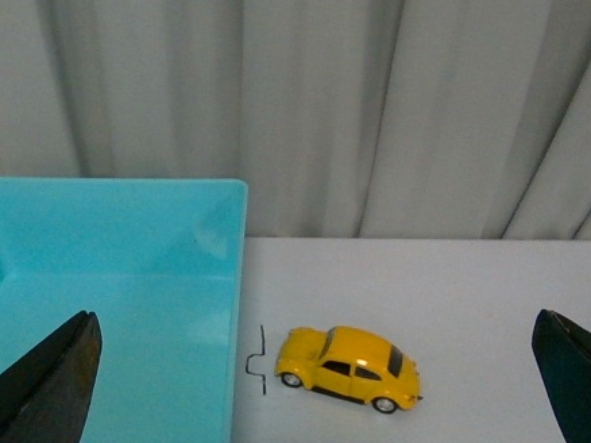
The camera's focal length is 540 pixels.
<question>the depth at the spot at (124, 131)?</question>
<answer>around 18.9 inches</answer>
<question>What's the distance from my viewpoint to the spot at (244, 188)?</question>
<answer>around 17.8 inches</answer>
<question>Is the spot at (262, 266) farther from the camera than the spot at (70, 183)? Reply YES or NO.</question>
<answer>YES</answer>
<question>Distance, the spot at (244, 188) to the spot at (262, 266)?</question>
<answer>around 4.1 inches</answer>
